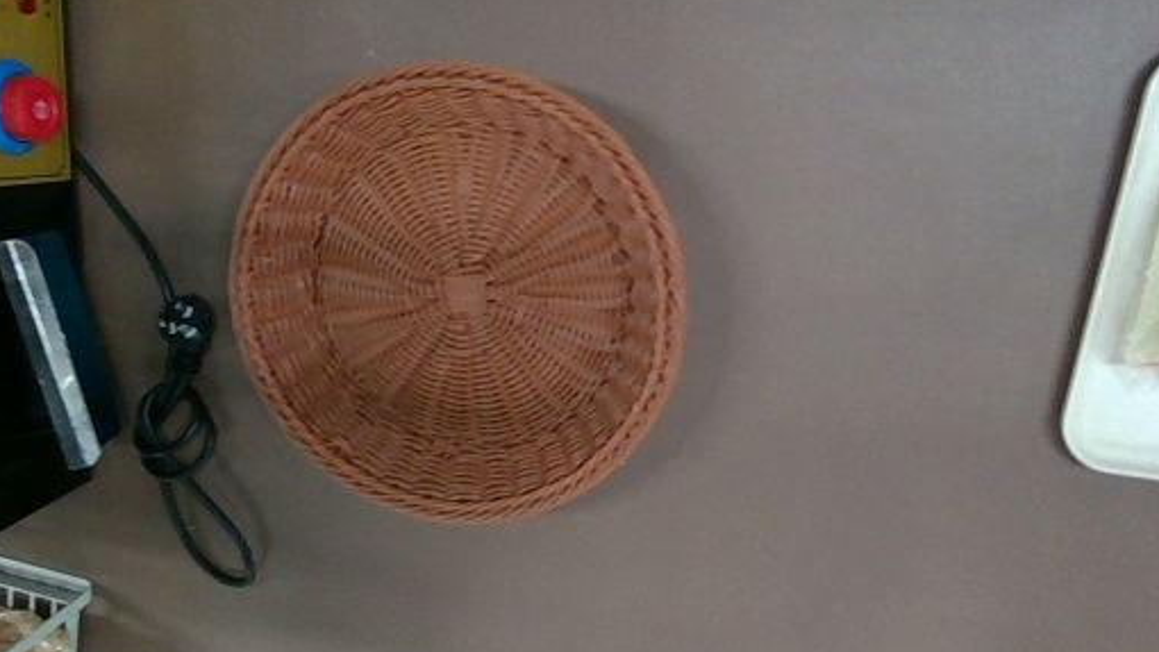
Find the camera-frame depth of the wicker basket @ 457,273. about 59.1 cm
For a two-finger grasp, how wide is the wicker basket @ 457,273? about 29.1 cm
